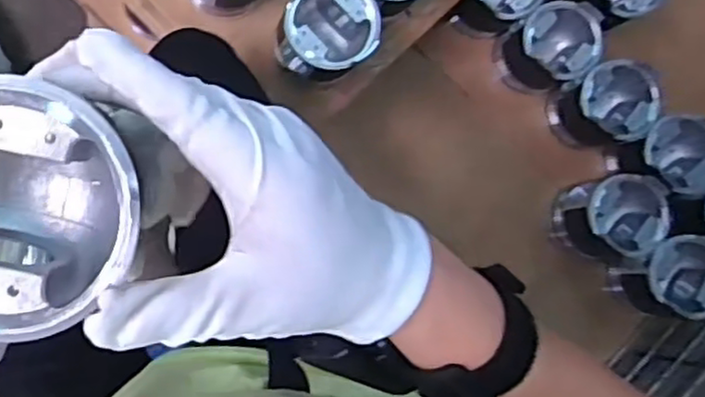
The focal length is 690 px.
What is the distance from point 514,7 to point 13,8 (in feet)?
2.44

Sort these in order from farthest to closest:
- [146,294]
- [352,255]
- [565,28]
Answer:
[565,28]
[352,255]
[146,294]

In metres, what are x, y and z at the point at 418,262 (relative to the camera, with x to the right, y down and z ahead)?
(0.023, 0.026, 0.302)

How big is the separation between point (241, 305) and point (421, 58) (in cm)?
75.0

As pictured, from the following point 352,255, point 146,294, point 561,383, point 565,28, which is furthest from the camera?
point 565,28

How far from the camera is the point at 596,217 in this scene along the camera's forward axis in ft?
3.09

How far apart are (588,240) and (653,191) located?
0.296 feet

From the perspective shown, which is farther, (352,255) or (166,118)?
(352,255)

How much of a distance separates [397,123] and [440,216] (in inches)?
5.41

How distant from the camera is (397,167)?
1.01 m

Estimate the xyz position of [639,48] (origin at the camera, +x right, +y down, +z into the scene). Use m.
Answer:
(0.423, -0.237, 1.232)

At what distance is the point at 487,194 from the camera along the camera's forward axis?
0.98 meters

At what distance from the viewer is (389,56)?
0.87 metres

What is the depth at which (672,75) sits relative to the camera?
1.18 meters

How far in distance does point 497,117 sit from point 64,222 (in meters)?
0.79

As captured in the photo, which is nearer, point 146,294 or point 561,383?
point 146,294

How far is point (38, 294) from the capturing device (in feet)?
0.80

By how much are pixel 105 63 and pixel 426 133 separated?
77.1 cm

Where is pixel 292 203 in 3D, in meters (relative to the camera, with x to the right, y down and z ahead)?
(-0.024, 0.002, 0.261)

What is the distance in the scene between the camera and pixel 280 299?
0.886ft

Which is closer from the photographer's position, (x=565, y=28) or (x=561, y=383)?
(x=561, y=383)

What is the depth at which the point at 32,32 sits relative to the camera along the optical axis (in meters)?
1.04

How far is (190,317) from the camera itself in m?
0.25
